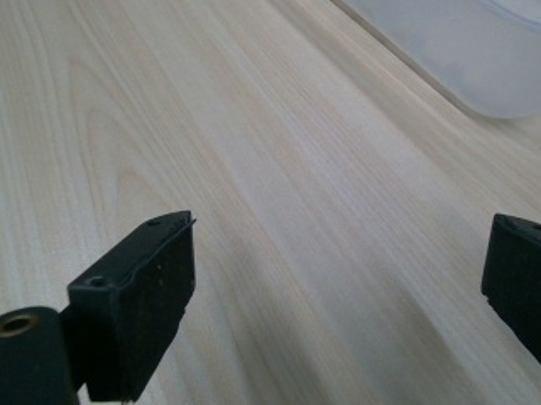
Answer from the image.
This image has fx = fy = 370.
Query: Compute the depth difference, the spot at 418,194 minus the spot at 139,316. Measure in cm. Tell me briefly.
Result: It's 7.5 centimetres deeper.
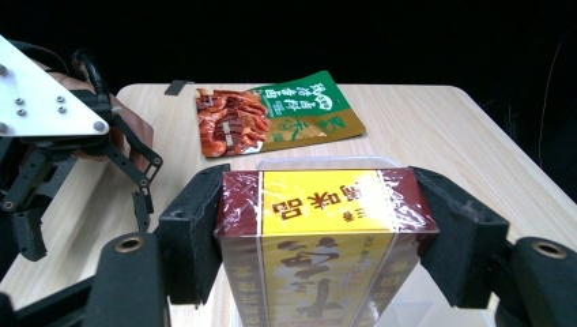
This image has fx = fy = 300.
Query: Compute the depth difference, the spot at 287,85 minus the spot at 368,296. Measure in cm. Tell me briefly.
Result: It's 39.8 centimetres deeper.
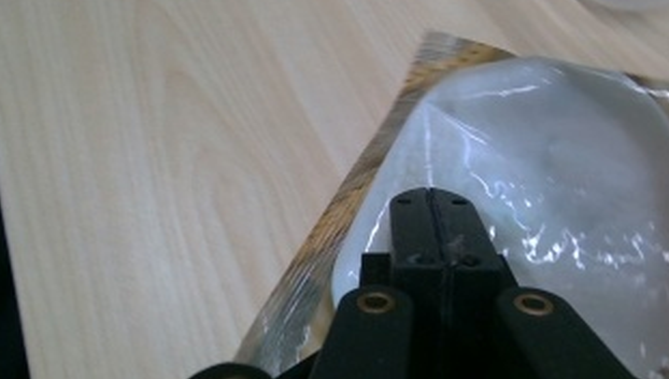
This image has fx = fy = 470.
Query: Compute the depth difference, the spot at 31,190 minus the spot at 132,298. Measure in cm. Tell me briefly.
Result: It's 2.3 centimetres deeper.
